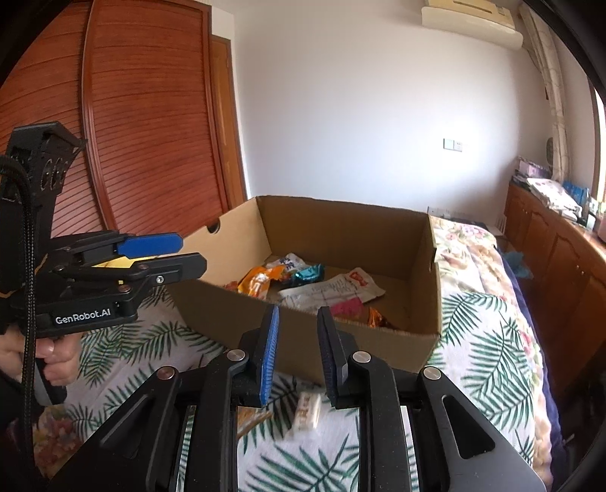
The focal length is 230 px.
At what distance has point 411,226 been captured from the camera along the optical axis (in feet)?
1.048

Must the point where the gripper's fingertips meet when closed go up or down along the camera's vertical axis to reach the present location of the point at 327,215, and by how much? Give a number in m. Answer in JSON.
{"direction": "up", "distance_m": 0.094}

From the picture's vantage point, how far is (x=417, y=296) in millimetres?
254

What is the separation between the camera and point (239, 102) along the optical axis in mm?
1911

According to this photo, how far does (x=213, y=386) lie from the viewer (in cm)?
6.1

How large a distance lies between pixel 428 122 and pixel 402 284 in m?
1.733

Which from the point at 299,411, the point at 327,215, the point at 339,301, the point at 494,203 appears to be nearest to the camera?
the point at 299,411

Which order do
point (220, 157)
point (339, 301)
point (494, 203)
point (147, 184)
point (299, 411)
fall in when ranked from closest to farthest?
point (299, 411)
point (339, 301)
point (147, 184)
point (220, 157)
point (494, 203)

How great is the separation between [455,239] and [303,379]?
1.074m

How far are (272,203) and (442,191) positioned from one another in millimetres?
1820

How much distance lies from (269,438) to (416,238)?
0.328 meters

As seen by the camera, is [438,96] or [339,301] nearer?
[339,301]

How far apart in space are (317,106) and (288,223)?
5.747 ft

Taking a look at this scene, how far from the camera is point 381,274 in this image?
1.247 ft

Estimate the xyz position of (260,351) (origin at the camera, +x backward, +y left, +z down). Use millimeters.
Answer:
(-84, 14, 39)

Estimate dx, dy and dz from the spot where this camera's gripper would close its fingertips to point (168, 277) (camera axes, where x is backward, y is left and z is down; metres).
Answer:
(0.000, 0.081, -0.020)

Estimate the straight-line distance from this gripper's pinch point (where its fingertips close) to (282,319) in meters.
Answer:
0.054

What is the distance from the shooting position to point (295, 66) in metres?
1.552

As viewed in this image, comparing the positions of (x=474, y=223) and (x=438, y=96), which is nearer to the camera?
(x=438, y=96)

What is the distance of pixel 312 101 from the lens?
169.4cm

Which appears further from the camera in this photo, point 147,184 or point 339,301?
point 147,184

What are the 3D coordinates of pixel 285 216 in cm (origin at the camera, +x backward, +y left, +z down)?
(-41.5, 2.0, -6.1)

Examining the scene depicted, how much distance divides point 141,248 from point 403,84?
1.995 metres

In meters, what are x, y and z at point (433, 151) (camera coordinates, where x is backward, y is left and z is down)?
(-1.516, -1.098, -0.802)

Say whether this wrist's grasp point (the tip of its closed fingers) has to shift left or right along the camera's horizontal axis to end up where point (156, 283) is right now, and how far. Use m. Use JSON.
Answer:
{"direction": "left", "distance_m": 0.086}

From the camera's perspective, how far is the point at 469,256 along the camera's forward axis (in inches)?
32.79

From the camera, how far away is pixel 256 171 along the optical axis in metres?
2.251
